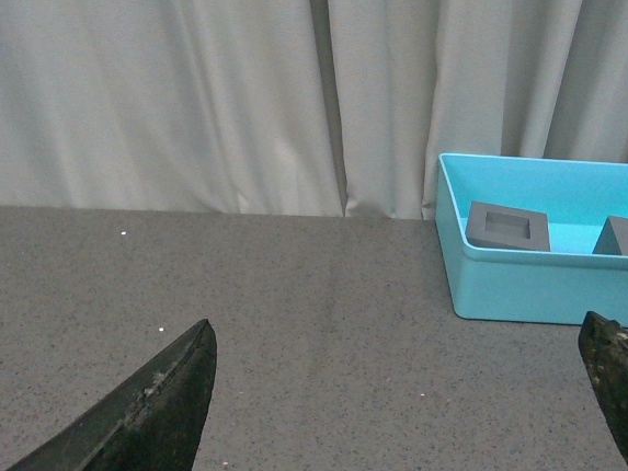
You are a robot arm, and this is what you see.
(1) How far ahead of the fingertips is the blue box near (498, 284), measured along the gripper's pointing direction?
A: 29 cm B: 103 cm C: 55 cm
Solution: A
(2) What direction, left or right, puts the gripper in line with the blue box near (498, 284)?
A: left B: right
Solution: B
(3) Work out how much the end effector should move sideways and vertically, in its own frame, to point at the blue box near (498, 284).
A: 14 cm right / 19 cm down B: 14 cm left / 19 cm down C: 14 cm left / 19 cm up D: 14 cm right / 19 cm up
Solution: A
